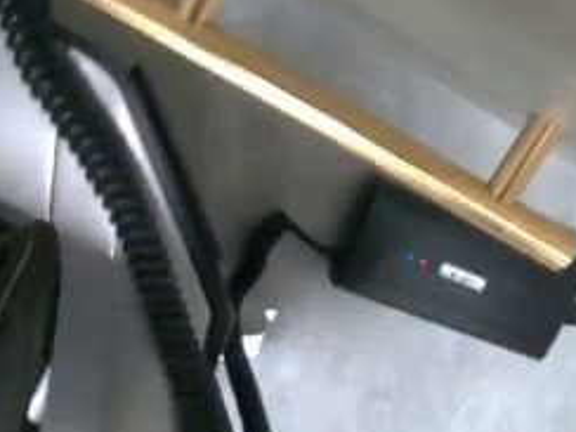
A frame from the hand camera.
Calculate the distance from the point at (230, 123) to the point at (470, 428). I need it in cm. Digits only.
33.6
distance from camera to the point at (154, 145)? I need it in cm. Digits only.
43.5
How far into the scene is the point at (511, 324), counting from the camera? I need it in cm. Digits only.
63.0
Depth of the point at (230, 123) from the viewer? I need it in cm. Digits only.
60.2
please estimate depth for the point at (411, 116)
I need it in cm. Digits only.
61.9
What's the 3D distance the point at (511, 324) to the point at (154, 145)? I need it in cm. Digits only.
34.8
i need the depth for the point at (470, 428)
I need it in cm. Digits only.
66.9
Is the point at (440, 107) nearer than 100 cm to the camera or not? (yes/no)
yes
